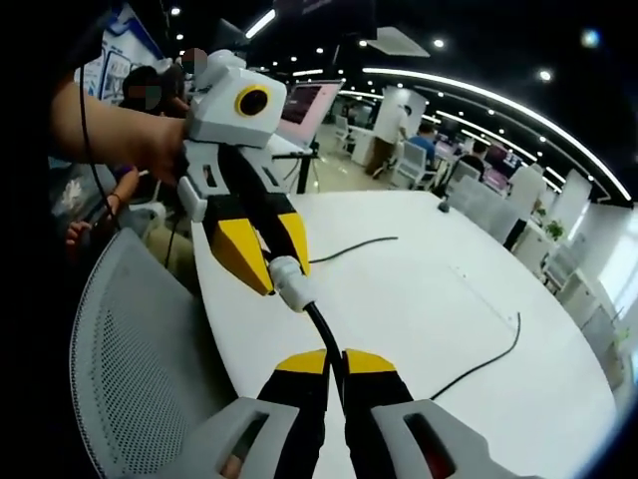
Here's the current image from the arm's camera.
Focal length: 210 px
Query: How much distance separates the camera from the gland @ (286, 279)?
Result: 11.5 centimeters
Query: How much distance separates the camera from the spot at (187, 179)?
Result: 11.1 centimeters
Query: How much distance separates the camera from the spot at (156, 264)?
Result: 23.1 centimeters
Query: How much distance separates the camera from the spot at (312, 94)?
Result: 56.9 centimeters
